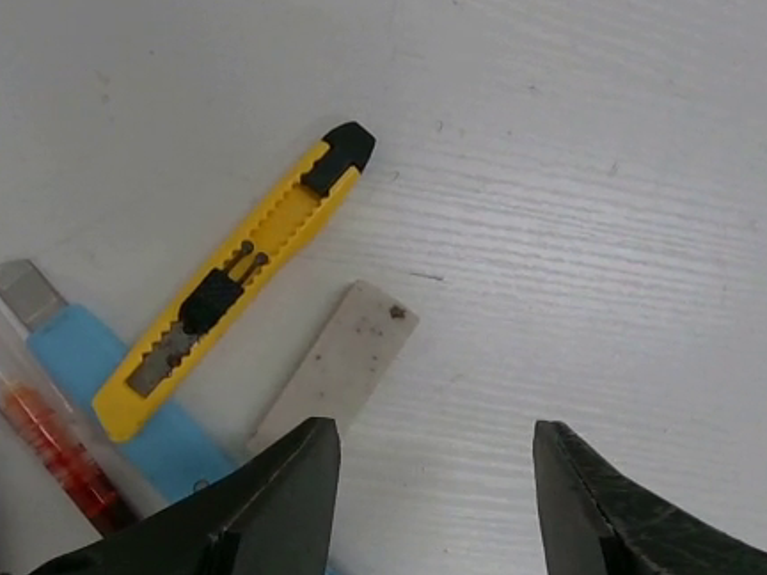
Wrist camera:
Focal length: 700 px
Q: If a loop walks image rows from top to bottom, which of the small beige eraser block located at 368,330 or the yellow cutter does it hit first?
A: the yellow cutter
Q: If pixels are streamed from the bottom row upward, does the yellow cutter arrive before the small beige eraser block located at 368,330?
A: no
